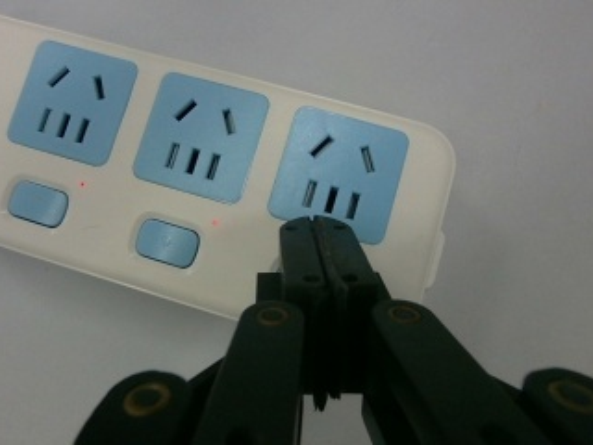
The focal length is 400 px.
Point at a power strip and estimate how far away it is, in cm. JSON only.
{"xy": [128, 162], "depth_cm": 12.1}
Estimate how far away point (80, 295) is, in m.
0.147
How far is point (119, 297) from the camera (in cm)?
14.7
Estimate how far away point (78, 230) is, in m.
0.119
